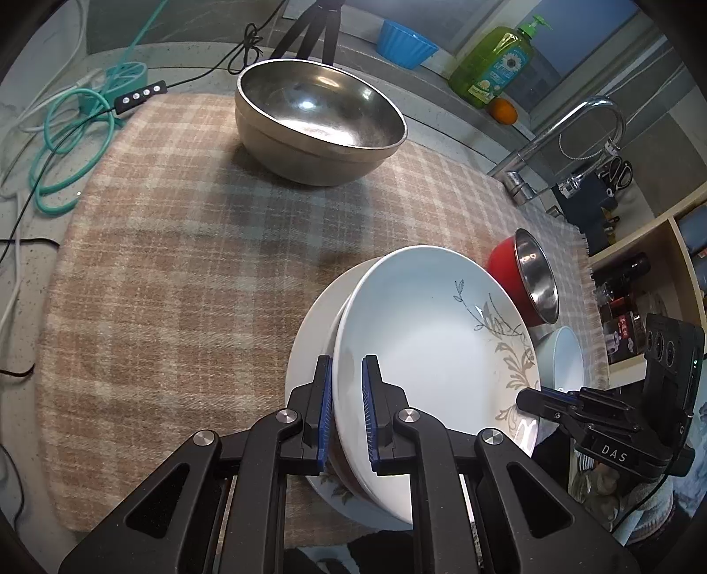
Camera-to-point column 279, row 91 range?
About 18.8 centimeters from the camera.
What distance separates point column 561, row 187 from the camera?
42.6 centimeters from the camera.
How far away does point column 280, row 266 sit from the point where this was shot?
That's 18.4 centimeters.
